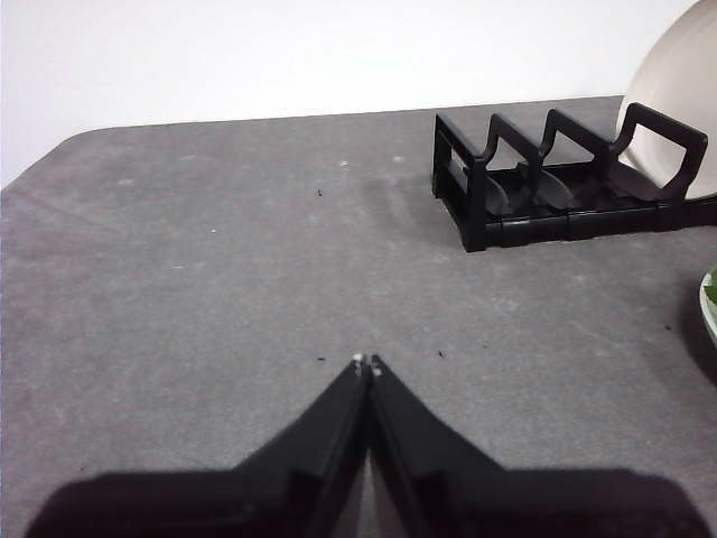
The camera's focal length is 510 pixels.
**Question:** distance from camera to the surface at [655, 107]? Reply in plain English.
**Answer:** Seen from the camera, the surface at [655, 107] lies at a depth of 48.8 cm.

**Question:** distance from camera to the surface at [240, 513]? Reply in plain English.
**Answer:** Seen from the camera, the surface at [240, 513] lies at a depth of 5.2 cm.

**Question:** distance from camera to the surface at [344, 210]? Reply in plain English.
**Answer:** Seen from the camera, the surface at [344, 210] lies at a depth of 47.1 cm.

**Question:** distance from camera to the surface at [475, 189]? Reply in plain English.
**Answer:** Seen from the camera, the surface at [475, 189] lies at a depth of 38.0 cm.

